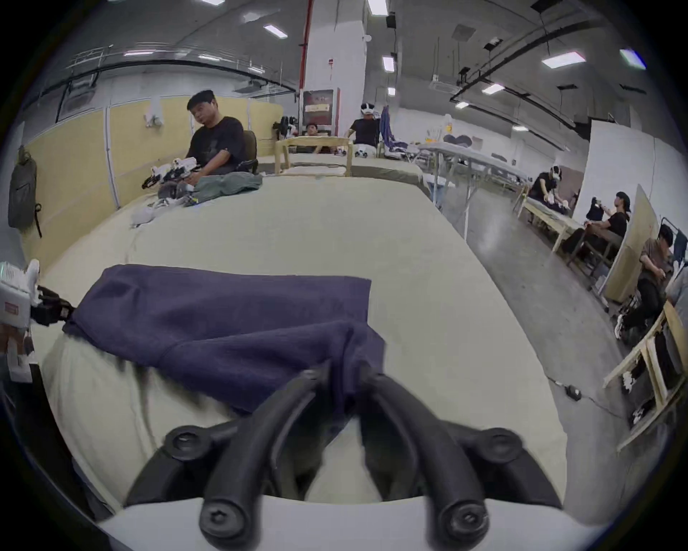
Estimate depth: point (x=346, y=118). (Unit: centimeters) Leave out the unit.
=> 307.1
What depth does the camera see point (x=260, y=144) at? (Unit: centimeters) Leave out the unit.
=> 250.0
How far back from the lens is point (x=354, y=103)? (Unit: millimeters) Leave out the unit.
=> 2939
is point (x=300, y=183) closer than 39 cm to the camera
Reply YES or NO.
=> NO.
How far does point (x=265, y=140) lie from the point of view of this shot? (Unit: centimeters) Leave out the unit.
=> 258.5
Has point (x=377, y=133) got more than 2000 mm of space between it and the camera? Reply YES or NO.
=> YES.
